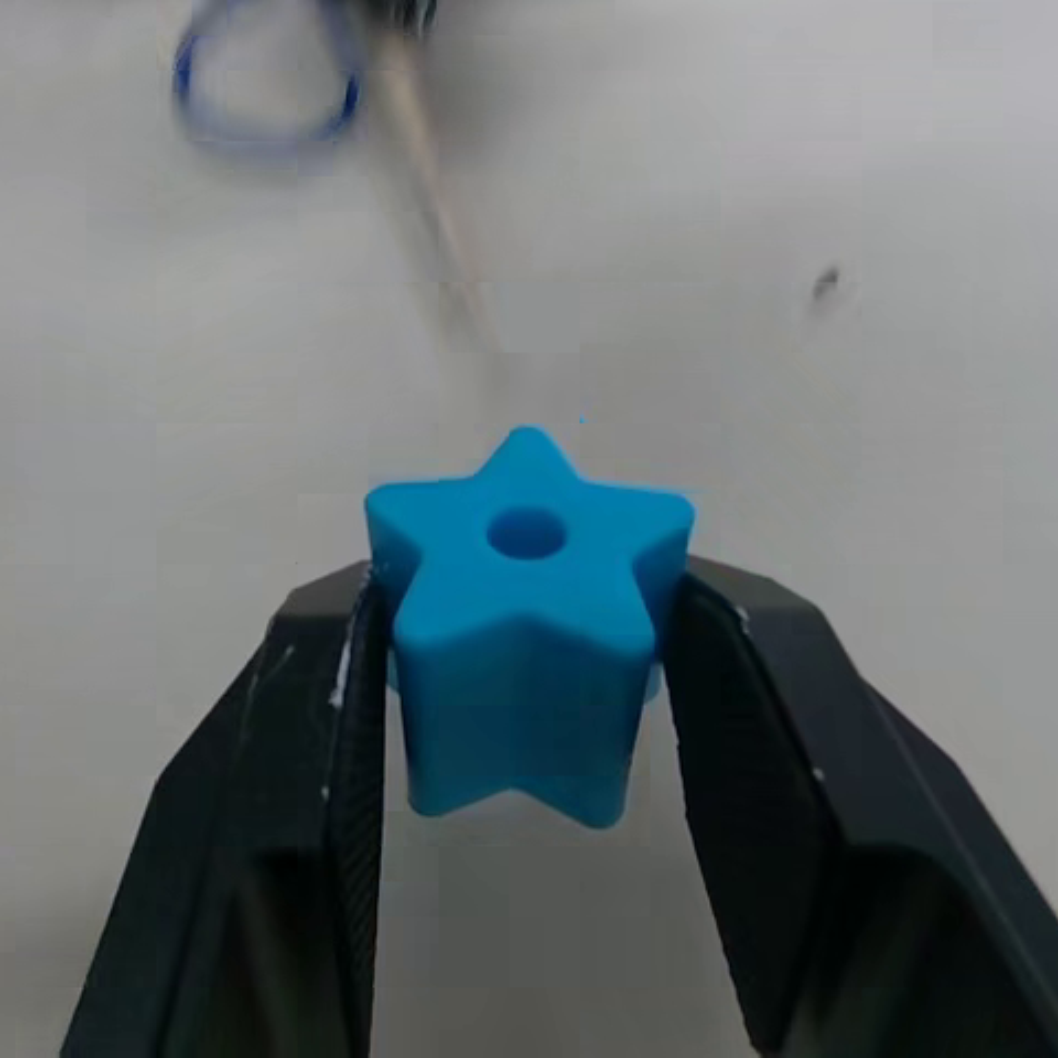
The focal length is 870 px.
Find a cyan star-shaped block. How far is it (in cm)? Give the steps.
Position in the image: (527, 631)
Edge pixels: (393, 613), (661, 634)
Size in pixels = √((661 − 393)² + (634 − 613)²) = 269 px
Physical size ≈ 2.5 cm
Distance = focal length × physical size / size in pixels = 870 × 2.5 / 269 = 8.1 cm
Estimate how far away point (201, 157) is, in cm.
15.8
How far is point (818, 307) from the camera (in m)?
0.154
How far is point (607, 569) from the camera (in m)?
0.082
